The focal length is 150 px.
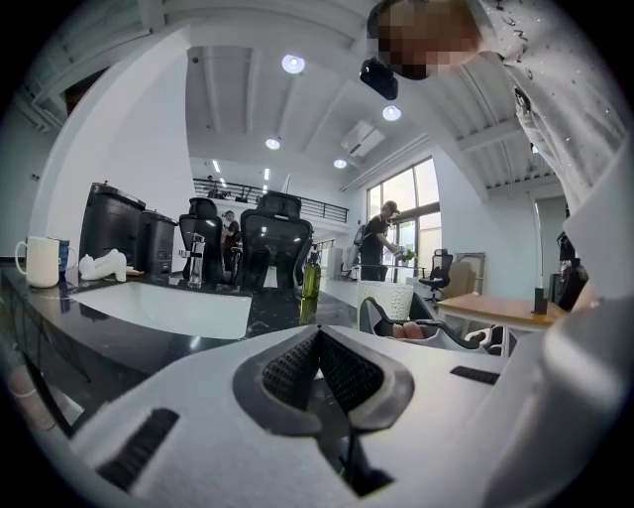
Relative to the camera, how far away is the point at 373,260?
1.853 metres

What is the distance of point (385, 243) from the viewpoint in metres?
1.766

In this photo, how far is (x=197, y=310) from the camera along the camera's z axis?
39.8cm

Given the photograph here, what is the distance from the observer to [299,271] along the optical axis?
1131mm

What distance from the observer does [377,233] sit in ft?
5.947

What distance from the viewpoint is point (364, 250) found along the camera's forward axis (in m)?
1.914
